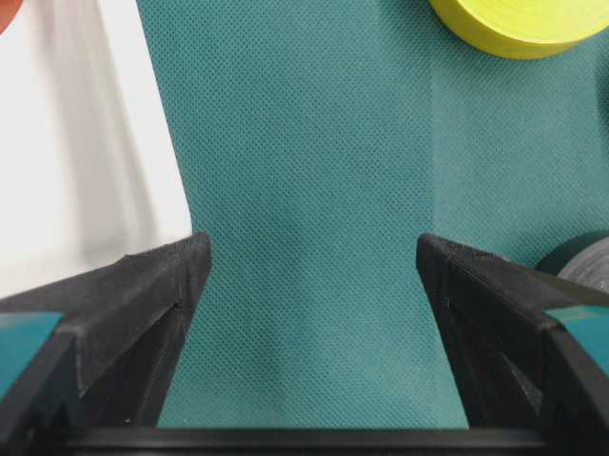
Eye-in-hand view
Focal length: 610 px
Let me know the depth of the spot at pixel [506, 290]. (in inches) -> 4.3 in
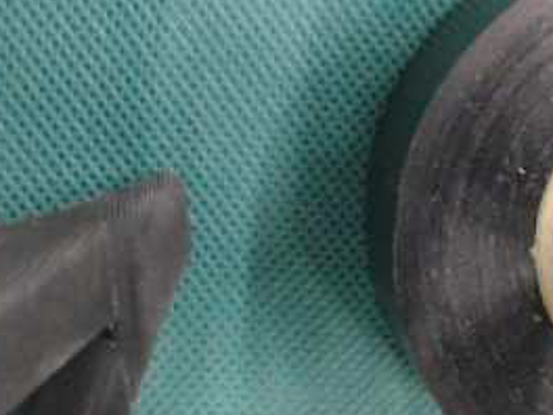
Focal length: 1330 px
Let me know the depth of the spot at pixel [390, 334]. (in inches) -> 6.7 in
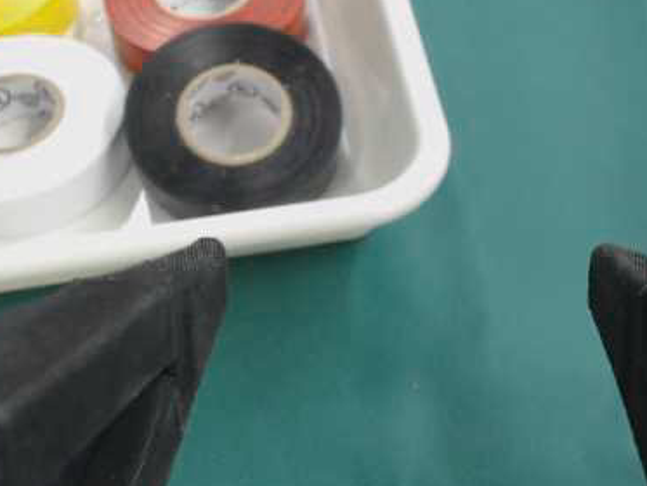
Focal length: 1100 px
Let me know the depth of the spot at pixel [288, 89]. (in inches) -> 14.2 in
